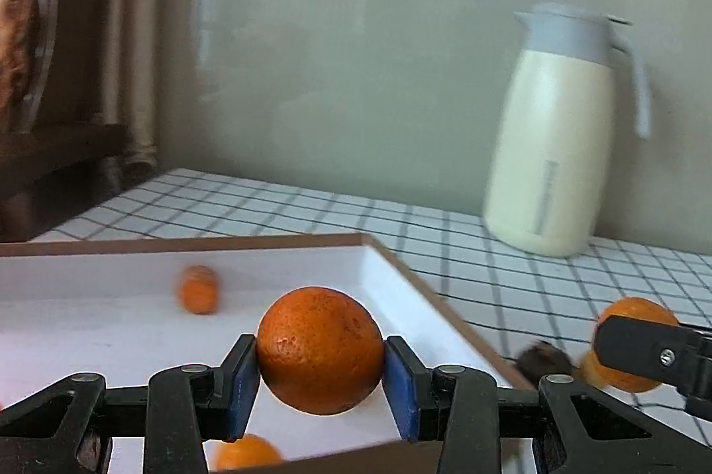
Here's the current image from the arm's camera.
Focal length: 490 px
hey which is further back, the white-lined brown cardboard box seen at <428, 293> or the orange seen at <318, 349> white-lined brown cardboard box
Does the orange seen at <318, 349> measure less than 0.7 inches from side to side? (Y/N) N
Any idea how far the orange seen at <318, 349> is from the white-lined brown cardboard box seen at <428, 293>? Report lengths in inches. 7.7
